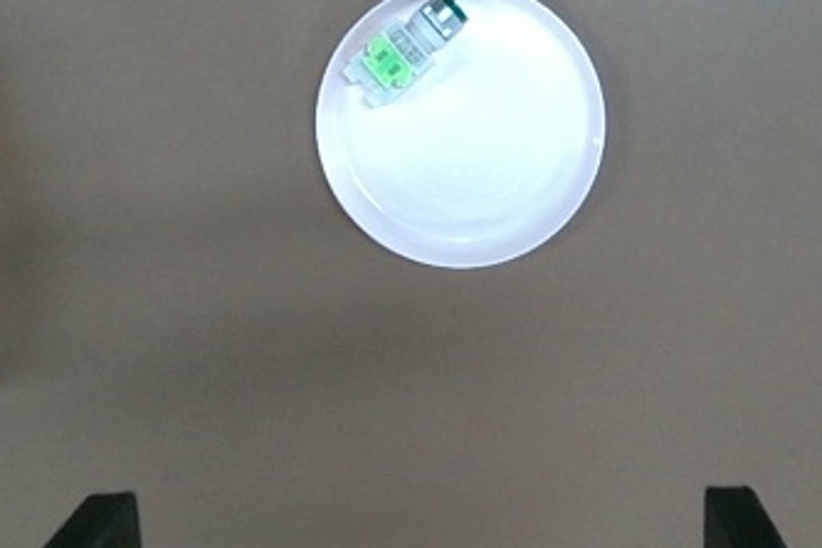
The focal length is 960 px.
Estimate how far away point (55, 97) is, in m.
0.63
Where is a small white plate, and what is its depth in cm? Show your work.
Pixel: (462, 174)
Endpoints: (317, 123), (603, 123)
Apparent size = 603 − 317 = 286 px
Physical size ≈ 18.4 cm
Depth = focal length × physical size ÷ apparent size = 960 × 18.4 ÷ 286 = 61.8 cm
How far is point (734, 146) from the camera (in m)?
0.62
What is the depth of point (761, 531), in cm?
13.2
